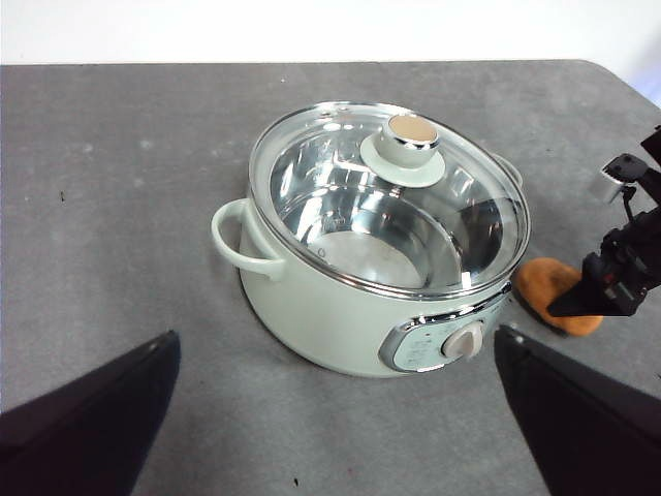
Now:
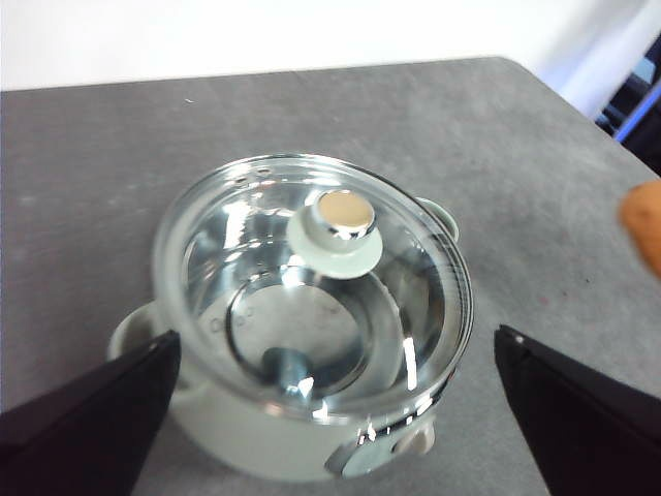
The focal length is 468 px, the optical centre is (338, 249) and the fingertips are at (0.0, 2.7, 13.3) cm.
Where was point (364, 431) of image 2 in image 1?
[416, 314]
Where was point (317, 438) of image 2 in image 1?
[374, 315]
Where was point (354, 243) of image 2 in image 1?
[419, 157]
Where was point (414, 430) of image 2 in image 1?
[463, 329]
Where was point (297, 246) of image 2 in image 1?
[371, 162]
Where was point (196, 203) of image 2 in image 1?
[287, 131]
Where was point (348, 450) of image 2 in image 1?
[400, 332]
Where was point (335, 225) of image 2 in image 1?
[404, 138]
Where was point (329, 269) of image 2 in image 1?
[397, 178]
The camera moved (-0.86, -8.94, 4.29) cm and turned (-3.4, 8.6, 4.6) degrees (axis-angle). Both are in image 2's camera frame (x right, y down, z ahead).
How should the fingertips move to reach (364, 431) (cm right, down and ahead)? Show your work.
In image 1: (416, 314)
Lens distortion: small
Corrected for the turn = (416, 314) rotated by (3.4, -8.6, -4.6) degrees = (349, 282)
Disparity in y = 282 - 431 = -149 px
Pixels from centre = 282 - 249 = 33 px
Depth = (focal length * move down - pixels from centre * move ahead) / disparity = (468 * (-8.94) - 33 * 4.29) / (-149) = (-4183.92 - 141.57) / (-149) = -4325.49 / (-149) = 29.0 cm
Right of the camera = (x - centre x) * depth / focal length = (364 - 338) * 29.0 / 468 = 1.6 cm
Down from the camera = (y - centre y) * depth / focal length = (431 - 249) * 29.0 / 468 = 11.3 cm
Offset = (right, down, depth) - fingertips = (1.6, 11.3, 29.0) - (0.0, 2.7, 13.3) = (1.6, 8.6, 15.7) cm
If I closed now, would that point be between the fingertips? no
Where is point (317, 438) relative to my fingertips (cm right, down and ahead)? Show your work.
In image 1: (374, 315)
Lens distortion: small
Corrected for the turn = (374, 315) rotated by (3.4, -8.6, -4.6) degrees = (308, 287)
Disparity in y = 287 - 438 = -151 px
Pixels from centre = 287 - 249 = 38 px
Depth = (focal length * move down - pixels from centre * move ahead) / disparity = (468 * (-8.94) - 38 * 4.29) / (-151) = (-4183.92 - 163.02) / (-151) = -4346.94 / (-151) = 28.8 cm
Right of the camera = (x - centre x) * depth / focal length = (317 - 338) * 28.8 / 468 = -1.3 cm
Down from the camera = (y - centre y) * depth / focal length = (438 - 249) * 28.8 / 468 = 11.6 cm
Offset = (right, down, depth) - fingertips = (-1.3, 11.6, 28.8) - (0.0, 2.7, 13.3) = (-1.3, 8.9, 15.5) cm
If I closed now, would that point be between the fingertips? no
